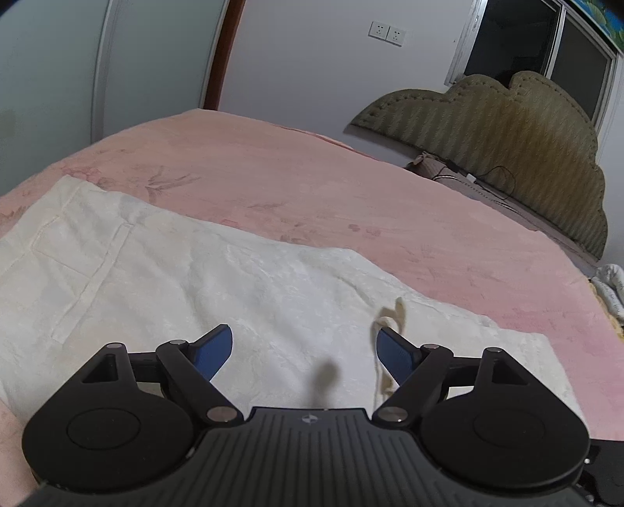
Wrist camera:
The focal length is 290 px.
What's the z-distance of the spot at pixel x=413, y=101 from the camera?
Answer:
117.8 centimetres
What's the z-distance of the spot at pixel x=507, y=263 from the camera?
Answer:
48.6 centimetres
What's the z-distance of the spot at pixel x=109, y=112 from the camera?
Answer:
67.2 centimetres
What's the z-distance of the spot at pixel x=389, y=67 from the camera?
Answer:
112.9 centimetres
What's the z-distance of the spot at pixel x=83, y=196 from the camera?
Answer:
26.9 centimetres
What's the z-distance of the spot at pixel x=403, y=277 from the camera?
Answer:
35.4 centimetres
